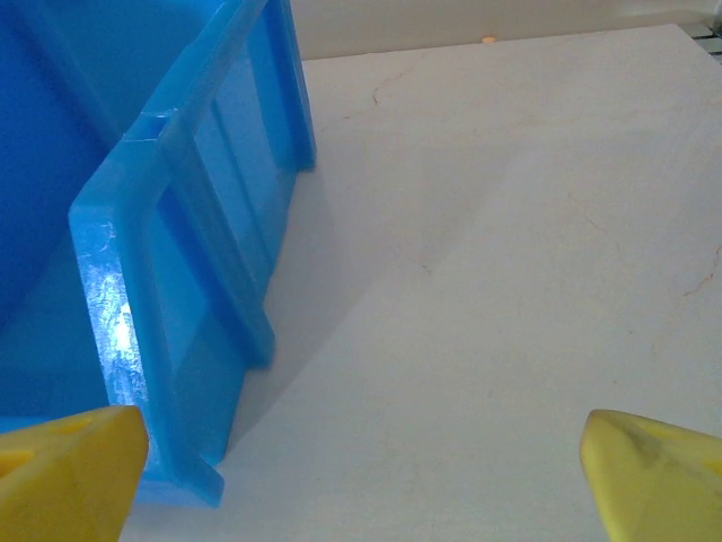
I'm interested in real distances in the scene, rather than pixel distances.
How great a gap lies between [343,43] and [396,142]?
17.4 cm

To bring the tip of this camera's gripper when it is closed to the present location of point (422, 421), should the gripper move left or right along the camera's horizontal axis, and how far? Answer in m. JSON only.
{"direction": "right", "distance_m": 0.023}

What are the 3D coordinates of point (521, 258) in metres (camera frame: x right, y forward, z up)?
(0.079, 0.214, 0.006)

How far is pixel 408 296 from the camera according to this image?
20.6cm

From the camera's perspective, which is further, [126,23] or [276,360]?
[126,23]

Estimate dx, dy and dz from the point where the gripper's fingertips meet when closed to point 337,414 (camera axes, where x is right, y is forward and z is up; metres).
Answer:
(-0.010, 0.079, -0.022)

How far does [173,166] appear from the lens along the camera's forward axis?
4.37 inches

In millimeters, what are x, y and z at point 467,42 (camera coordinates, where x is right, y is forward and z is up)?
(98, 398, 207)

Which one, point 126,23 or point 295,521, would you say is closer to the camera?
point 295,521

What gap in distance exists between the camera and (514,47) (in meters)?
0.352

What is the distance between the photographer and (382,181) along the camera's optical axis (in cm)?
26.2

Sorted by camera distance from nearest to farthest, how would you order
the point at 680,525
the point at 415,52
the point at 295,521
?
the point at 680,525 < the point at 295,521 < the point at 415,52

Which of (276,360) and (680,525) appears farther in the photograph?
(276,360)

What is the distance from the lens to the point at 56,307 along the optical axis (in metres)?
0.220

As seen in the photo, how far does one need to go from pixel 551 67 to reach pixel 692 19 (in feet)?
0.541

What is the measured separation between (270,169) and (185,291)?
0.099m

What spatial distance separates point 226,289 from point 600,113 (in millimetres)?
265

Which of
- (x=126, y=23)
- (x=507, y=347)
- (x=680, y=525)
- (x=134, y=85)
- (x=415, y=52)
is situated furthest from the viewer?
(x=415, y=52)

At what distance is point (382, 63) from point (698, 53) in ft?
0.752

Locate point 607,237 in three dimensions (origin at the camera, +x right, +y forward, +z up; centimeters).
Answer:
(12.2, 21.6, 1.6)

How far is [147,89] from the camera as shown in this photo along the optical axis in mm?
270

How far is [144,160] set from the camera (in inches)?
3.99

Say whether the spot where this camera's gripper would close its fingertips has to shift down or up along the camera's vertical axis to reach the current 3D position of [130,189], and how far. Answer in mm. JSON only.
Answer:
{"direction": "up", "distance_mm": 51}

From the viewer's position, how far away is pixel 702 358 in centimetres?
17.1

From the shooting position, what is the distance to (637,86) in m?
0.299

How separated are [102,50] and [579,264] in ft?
0.941

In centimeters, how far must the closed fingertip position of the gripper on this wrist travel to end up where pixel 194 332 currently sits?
7.1
